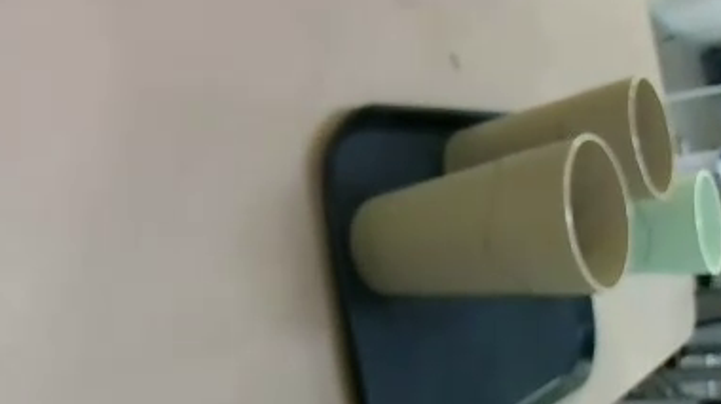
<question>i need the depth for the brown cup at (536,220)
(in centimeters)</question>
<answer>It's roughly 34.1 centimeters from the lens.</answer>
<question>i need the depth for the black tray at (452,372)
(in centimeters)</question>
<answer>It's roughly 50.7 centimeters from the lens.</answer>
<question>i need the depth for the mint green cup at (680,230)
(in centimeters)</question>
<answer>It's roughly 52.9 centimeters from the lens.</answer>
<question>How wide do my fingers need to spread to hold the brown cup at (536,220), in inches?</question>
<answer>Probably around 2.8 inches.</answer>
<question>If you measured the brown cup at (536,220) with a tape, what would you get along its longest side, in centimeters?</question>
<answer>Roughly 17.0 centimeters.</answer>
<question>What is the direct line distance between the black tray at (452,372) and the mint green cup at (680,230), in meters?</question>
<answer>They're about 0.212 meters apart.</answer>
